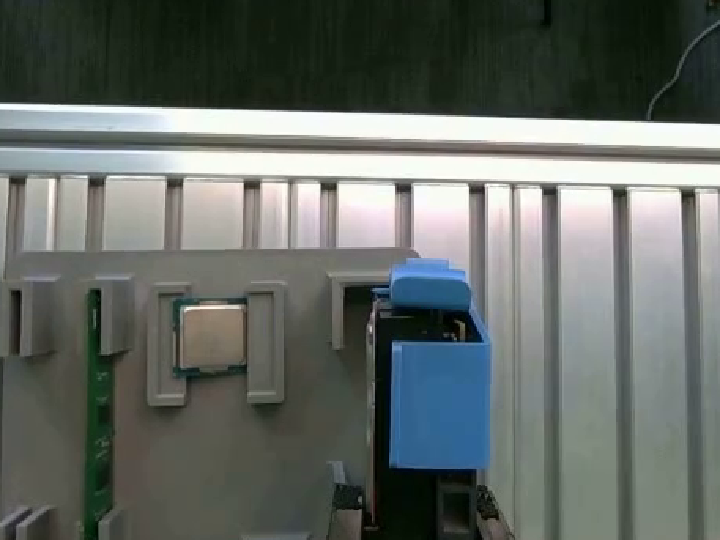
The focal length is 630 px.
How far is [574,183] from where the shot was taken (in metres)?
0.333

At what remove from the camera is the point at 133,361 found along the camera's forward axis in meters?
0.310

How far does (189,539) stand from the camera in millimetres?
310

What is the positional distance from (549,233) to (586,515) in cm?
15.0

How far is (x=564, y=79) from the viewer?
3.773 feet

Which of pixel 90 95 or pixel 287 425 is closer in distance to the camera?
pixel 287 425

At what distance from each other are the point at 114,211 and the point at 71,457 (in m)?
0.121

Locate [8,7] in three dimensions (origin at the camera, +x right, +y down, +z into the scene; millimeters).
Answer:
(-633, -474, 1106)

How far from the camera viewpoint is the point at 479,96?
113.9cm

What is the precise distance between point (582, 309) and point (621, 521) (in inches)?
4.50

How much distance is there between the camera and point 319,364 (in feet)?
1.035

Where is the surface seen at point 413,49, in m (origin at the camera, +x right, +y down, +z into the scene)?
(0.099, -0.409, 1.134)

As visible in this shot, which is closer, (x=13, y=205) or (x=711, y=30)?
(x=13, y=205)

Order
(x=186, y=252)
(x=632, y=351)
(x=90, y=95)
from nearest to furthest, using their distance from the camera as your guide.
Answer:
(x=186, y=252) → (x=632, y=351) → (x=90, y=95)

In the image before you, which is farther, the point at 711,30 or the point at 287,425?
the point at 711,30

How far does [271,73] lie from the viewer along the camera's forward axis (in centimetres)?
112.0

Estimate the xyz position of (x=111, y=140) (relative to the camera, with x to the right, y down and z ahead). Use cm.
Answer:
(-12.8, -6.7, 32.0)

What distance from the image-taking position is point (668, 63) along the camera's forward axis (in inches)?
45.87

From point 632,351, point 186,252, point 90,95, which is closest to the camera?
point 186,252

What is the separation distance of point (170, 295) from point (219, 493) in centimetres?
10.0

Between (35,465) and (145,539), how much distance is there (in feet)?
0.210

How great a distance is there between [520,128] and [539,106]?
0.884 m

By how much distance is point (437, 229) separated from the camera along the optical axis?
32.8cm
